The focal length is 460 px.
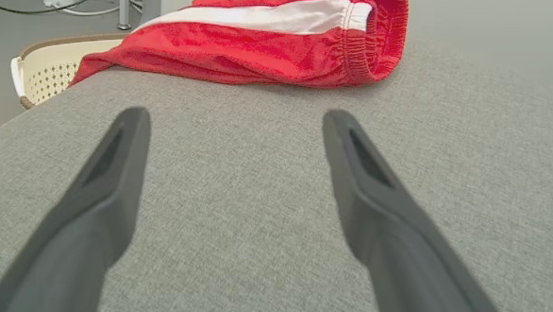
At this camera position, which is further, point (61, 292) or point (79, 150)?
point (79, 150)

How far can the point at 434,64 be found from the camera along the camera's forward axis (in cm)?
43.3

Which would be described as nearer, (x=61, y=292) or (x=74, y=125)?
(x=61, y=292)

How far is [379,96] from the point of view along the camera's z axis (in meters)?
0.363

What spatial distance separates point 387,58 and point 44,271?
357 millimetres

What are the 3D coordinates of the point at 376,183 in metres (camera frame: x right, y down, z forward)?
(0.018, 0.005, 0.085)

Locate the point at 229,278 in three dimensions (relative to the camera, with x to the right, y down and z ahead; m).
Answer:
(-0.023, 0.057, 0.228)

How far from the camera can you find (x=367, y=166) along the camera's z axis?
91mm

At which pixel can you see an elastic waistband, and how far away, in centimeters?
(359, 55), 32.9 centimeters

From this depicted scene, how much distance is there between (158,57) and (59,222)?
0.310 m

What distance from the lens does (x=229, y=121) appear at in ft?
1.034

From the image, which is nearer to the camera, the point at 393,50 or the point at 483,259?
the point at 483,259

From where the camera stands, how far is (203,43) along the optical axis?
14.38 inches

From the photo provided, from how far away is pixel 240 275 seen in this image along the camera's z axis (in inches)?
9.01

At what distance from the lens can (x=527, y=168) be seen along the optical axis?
0.313 meters

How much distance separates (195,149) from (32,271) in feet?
0.739

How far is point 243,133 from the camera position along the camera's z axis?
0.307 meters

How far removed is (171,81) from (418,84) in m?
0.205
